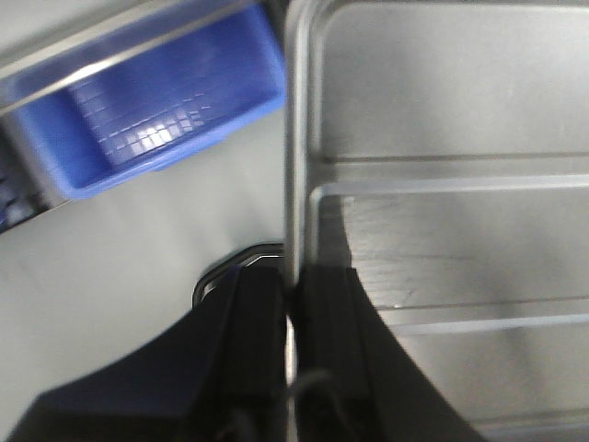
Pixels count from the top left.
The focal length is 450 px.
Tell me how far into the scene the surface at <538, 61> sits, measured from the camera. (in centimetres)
Around 12.7 cm.
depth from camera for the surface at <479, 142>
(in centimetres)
13.1 cm.
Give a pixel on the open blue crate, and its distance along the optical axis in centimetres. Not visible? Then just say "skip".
<156, 111>, 81.3 cm
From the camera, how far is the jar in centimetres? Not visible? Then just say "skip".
skip
